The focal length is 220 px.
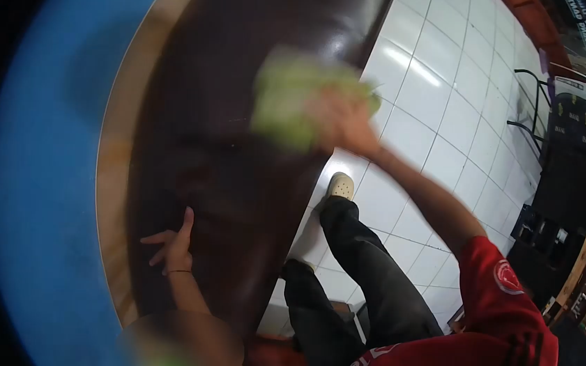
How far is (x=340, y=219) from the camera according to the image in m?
0.847

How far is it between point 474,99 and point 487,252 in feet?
3.964

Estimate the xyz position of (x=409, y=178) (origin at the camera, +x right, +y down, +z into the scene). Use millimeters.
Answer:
(187, -9, 308)

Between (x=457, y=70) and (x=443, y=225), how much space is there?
1146 mm

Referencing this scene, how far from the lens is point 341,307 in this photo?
3.475 ft

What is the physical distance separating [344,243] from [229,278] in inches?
17.18

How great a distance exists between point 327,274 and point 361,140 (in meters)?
0.931

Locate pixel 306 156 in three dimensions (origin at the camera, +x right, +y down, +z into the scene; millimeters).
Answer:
(24, -48, 385)

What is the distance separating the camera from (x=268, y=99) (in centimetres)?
30.3

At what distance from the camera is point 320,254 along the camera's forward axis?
1.051 m

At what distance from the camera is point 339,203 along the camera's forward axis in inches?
34.90

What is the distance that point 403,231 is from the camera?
105.8 cm

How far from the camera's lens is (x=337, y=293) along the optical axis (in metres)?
1.126

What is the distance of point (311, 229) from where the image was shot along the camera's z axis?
1009mm

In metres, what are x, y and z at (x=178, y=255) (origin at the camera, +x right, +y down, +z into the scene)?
(-0.211, 0.127, 0.333)

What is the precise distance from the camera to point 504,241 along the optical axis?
1.182 m
